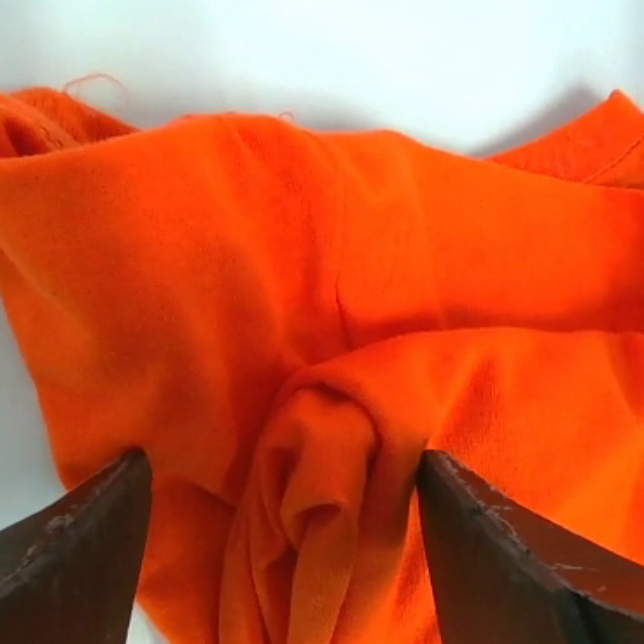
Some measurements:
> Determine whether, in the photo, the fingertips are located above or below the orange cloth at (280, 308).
below
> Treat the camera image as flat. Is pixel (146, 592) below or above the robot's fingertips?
below
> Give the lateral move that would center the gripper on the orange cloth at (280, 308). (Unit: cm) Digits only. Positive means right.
-0.1
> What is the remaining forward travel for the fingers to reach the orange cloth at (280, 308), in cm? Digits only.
1.5
